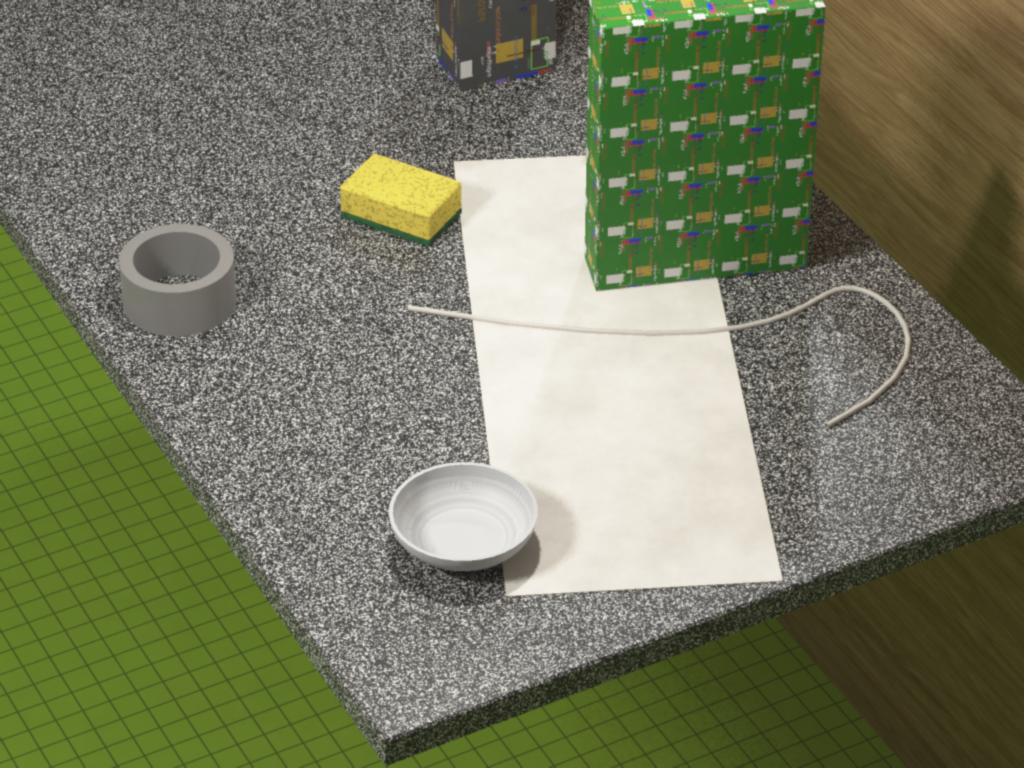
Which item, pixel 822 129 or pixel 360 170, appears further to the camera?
pixel 822 129

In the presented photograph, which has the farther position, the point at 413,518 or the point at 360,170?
the point at 360,170

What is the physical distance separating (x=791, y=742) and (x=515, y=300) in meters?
0.947

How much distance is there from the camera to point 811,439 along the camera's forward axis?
2.800 meters

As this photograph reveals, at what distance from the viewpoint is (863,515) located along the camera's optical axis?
2.726 metres

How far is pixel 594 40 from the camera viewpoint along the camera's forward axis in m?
2.821

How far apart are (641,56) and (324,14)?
0.585m

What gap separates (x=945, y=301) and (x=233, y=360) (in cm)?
78.4

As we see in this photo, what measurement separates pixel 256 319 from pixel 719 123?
438 mm

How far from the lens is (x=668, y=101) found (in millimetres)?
2839

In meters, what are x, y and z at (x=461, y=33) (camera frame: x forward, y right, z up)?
(3.156, -0.048, 0.331)

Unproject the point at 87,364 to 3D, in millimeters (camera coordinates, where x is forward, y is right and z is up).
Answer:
(4220, -535, 25)

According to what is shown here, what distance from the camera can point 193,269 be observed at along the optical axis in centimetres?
296.8

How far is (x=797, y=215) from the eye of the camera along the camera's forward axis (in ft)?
9.653

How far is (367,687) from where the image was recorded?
2.570m

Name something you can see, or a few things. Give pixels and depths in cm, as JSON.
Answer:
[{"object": "bowl", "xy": [463, 515], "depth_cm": 271.7}]

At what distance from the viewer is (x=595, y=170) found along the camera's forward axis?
2887 mm

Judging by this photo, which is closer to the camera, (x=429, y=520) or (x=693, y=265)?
(x=429, y=520)
